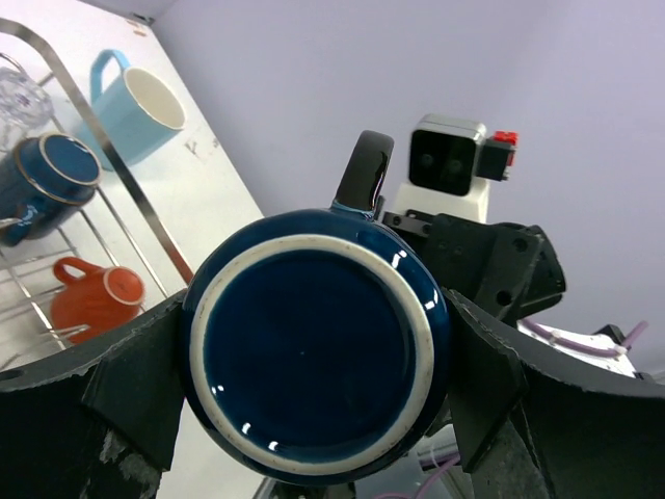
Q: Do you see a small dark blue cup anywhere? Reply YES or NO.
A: YES
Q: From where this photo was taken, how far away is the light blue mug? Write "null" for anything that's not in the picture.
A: about 16.8 in
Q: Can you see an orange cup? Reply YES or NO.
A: YES
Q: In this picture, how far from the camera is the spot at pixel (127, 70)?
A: about 17.2 in
